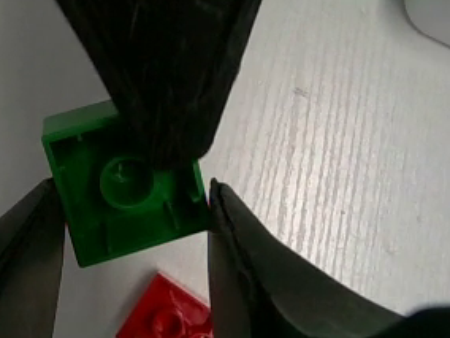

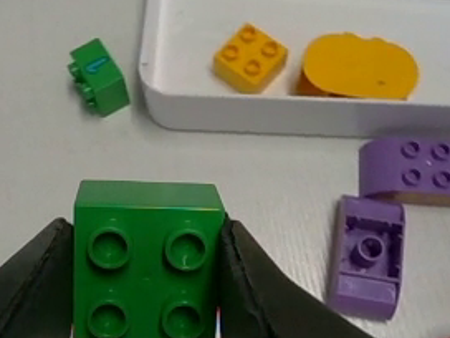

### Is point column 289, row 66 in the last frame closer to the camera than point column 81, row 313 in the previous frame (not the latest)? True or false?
False.

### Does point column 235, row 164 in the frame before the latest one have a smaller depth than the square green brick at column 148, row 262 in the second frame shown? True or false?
False.

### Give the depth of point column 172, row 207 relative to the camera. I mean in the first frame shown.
0.140 m.

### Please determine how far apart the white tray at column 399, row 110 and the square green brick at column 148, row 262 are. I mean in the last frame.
0.242 m.

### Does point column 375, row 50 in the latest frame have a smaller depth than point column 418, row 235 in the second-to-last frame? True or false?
False.

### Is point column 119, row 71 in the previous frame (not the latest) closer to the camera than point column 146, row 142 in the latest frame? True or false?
True.

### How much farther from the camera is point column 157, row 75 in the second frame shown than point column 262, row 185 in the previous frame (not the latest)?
0.107 m.

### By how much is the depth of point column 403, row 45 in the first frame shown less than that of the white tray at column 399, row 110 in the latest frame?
0.049 m.

